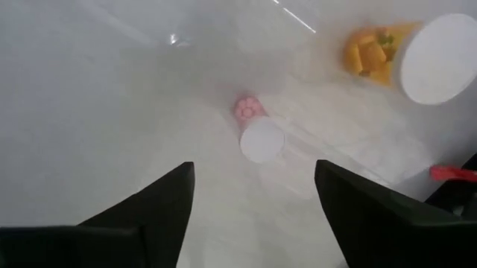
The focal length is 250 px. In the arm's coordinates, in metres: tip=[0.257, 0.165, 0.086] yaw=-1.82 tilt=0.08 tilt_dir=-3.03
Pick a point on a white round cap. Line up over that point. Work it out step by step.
White round cap: pixel (260, 138)
Spot straight below the gripper: (255, 155)
Error right in the picture ≈ 0.003 m
Error up in the picture ≈ 0.010 m
Picture right, in the arm's axes = (cos(yaw), sin(yaw)) = (cos(-1.82), sin(-1.82)) = (-0.247, -0.969)
Picture up, in the arm's axes = (-sin(yaw), cos(yaw)) = (0.969, -0.247)
Move = error right × picture right + error up × picture up = 0.003 × (-0.247, -0.969) + 0.010 × (0.969, -0.247) = (0.009, -0.005) m
Target = tip + move = (0.257, 0.165) + (0.009, -0.005) = (0.266, 0.160) m
Distance to move = √(0.009² + (-0.005)²) = 0.010 m
Lined up before moving (within 0.02 m)? 0.010 < 0.02, so yes
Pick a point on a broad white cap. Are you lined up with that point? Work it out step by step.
Broad white cap: pixel (417, 55)
Spot straight below the gripper: (255, 155)
Error right in the picture ≈ 0.074 m
Error up in the picture ≈ 0.049 m
Picture right, in the arm's axes = (cos(yaw), sin(yaw)) = (cos(-1.82), sin(-1.82)) = (-0.247, -0.969)
Picture up, in the arm's axes = (-sin(yaw), cos(yaw)) = (0.969, -0.247)
Move = error right × picture right + error up × picture up = 0.074 × (-0.247, -0.969) + 0.049 × (0.969, -0.247) = (0.029, -0.084) m
Target = tip + move = (0.257, 0.165) + (0.029, -0.084) = (0.286, 0.081) m
Distance to move = √(0.029² + (-0.084)²) = 0.089 m
Lined up (within 0.02 m)? 0.089 ≥ 0.02, so no
